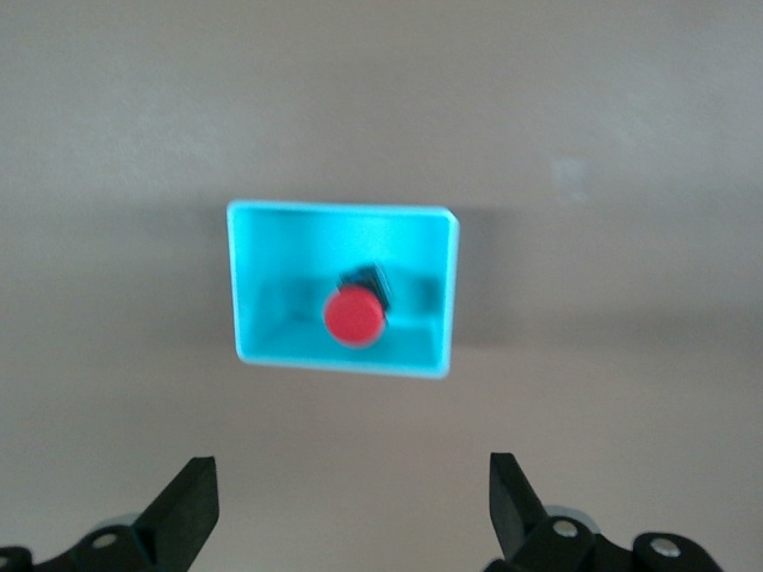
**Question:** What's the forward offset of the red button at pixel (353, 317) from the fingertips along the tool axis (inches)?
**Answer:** 5

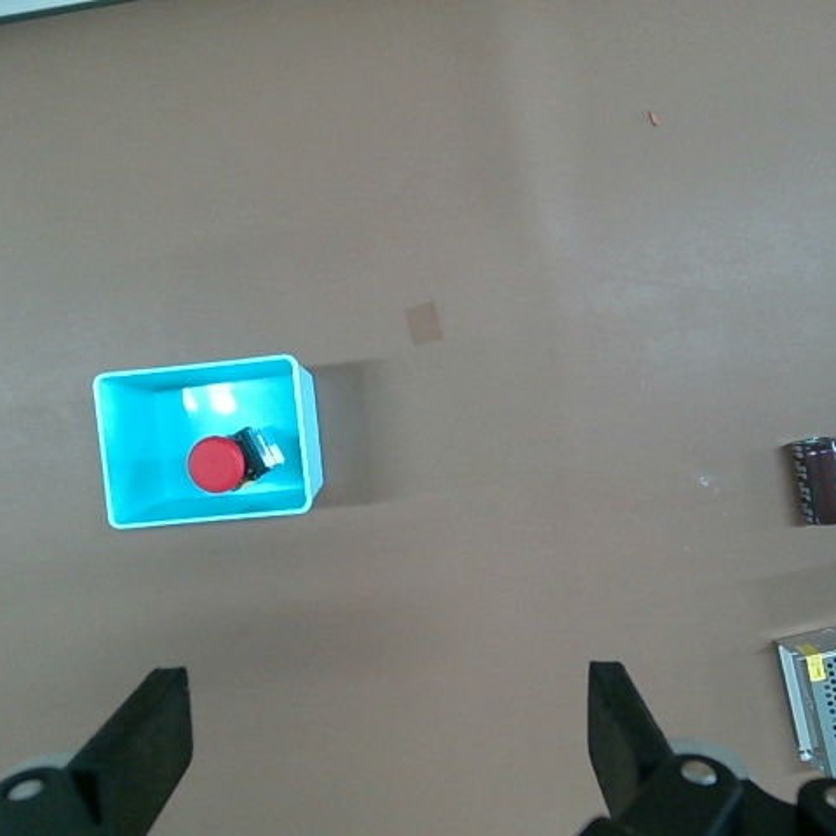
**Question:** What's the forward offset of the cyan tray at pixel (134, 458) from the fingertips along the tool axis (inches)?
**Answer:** 13

